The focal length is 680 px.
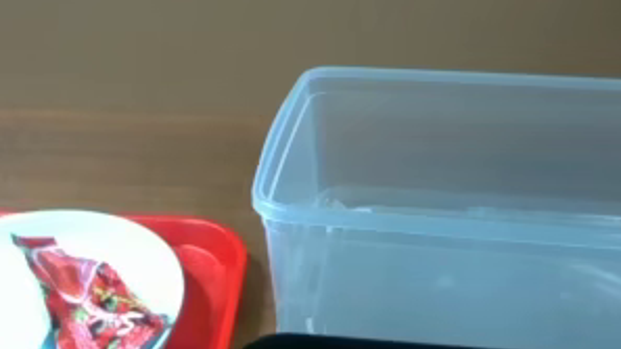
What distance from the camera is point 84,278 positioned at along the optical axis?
1.273 feet

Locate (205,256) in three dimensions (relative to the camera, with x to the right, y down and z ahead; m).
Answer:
(-0.066, 0.051, 0.437)

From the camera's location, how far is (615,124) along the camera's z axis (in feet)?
1.413

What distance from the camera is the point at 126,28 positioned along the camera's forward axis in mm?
608

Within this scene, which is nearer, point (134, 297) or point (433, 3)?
point (134, 297)

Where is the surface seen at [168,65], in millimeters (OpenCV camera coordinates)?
(-131, -101, 623)

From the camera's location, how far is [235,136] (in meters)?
0.593

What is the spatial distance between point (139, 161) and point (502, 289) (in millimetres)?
348

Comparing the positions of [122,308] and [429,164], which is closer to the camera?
[122,308]

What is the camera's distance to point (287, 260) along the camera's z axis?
30.8 centimetres

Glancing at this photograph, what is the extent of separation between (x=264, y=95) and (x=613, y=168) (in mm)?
311

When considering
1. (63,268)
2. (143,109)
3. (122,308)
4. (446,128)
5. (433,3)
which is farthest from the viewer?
(143,109)

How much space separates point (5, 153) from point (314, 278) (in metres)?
0.371

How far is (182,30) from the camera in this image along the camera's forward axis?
604 millimetres

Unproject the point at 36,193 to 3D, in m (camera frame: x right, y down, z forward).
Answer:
(-0.206, 0.014, 0.513)

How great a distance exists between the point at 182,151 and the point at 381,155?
0.187m

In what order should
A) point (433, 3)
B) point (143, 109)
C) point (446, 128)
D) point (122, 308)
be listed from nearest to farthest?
point (122, 308) → point (446, 128) → point (433, 3) → point (143, 109)

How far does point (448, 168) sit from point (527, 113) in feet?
0.213

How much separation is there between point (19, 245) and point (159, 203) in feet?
0.341

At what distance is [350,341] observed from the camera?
309mm

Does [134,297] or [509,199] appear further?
[509,199]

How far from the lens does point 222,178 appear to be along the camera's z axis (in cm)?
52.9

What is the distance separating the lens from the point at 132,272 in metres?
0.396
